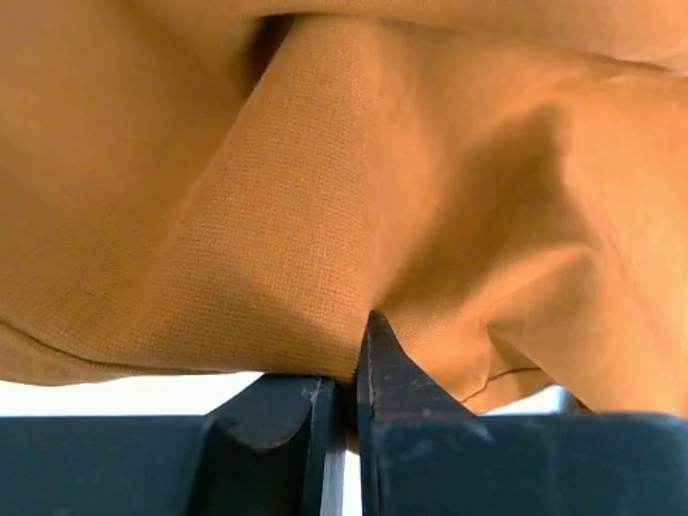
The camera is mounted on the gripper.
How much farther into the scene does the spot at pixel (347,124) lie than the spot at pixel (506,422)? I need it in m. Answer: 0.100 m
Using depth, how far is the spot at pixel (279,206) from the spot at pixel (347,124)? I need it in m. Answer: 0.028 m
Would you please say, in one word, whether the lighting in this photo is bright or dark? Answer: Bright
With the spot at pixel (217,272) as zero, what's the depth of the spot at pixel (72,58)? I need it in m. Answer: 0.026 m
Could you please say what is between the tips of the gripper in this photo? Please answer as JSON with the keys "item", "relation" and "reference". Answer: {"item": "orange fabric", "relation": "between", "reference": "gripper tips"}
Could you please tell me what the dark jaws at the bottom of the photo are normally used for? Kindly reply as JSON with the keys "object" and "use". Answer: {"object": "gripper jaws", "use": "grasping and holding objects"}
